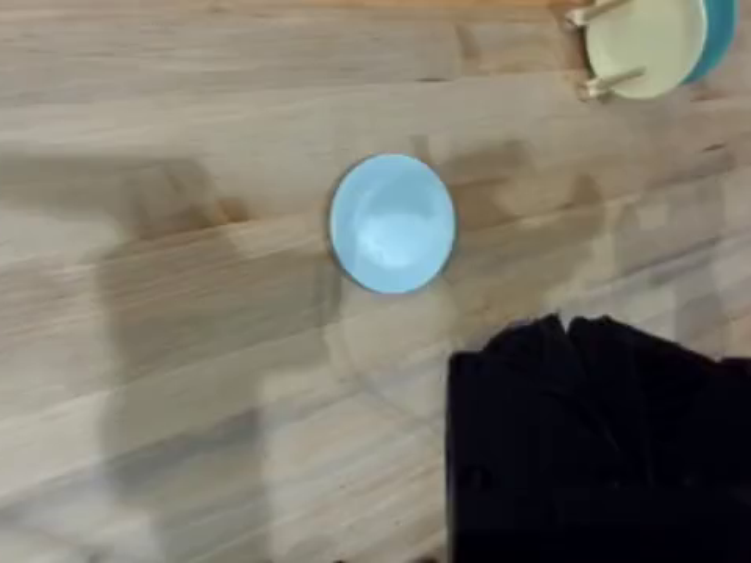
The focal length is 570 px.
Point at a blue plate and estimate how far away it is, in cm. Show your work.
Pixel: (393, 221)
Edge pixels: (392, 155), (392, 293)
Apparent size = 293 - 155 = 138 px
True size ≈ 11.4 cm
Depth = focal length × true size / apparent size = 570 × 11.4 / 138 = 47.1 cm
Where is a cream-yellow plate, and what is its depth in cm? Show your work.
Pixel: (646, 36)
Edge pixels: (587, 49), (701, 49)
Apparent size = 701 - 587 = 114 px
True size ≈ 10.9 cm
Depth = focal length × true size / apparent size = 570 × 10.9 / 114 = 54.5 cm
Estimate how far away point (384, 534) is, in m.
0.50
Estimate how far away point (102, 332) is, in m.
0.37
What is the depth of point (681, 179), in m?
0.68
